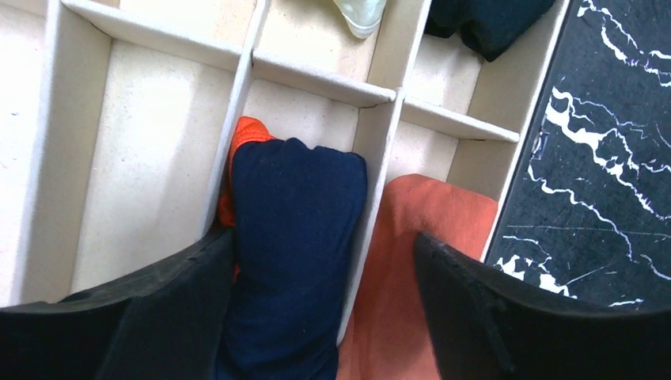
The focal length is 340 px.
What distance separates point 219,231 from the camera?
13.2cm

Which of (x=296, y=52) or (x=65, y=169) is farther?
(x=296, y=52)

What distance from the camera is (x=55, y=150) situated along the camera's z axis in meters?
0.119

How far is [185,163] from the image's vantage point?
159 mm

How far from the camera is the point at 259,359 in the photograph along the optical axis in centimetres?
12.8

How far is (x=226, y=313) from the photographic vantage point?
0.426 feet

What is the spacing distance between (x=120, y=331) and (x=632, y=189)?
0.294 metres

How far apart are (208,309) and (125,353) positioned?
45 millimetres

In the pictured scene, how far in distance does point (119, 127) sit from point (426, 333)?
6.26 inches

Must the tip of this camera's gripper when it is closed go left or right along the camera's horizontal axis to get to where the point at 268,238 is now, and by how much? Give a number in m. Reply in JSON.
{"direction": "left", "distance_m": 0.020}

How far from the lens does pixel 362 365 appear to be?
0.144m

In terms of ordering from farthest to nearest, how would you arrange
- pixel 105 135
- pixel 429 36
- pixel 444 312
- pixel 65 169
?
pixel 429 36
pixel 105 135
pixel 65 169
pixel 444 312

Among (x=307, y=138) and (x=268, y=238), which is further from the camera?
(x=307, y=138)

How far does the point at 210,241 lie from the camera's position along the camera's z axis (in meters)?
0.122

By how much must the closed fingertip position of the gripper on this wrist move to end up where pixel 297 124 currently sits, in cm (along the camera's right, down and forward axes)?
(-1.3, -5.1, 1.7)

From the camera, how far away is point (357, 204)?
13.5cm

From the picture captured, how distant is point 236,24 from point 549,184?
201mm

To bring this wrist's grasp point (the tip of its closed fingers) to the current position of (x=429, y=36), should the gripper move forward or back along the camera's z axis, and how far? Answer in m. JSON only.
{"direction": "forward", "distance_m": 0.023}

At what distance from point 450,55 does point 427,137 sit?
1.72 inches

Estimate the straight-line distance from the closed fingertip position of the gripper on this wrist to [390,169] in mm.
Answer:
56

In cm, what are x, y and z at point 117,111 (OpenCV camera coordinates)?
(-9.3, -3.6, 14.9)

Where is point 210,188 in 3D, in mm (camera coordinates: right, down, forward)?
(-45, -2, 128)

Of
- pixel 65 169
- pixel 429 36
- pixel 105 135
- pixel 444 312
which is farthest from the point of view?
pixel 429 36

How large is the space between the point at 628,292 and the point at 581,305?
0.798 ft

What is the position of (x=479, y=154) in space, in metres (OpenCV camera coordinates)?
(0.074, -0.019, 0.168)

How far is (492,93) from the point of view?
0.168 meters
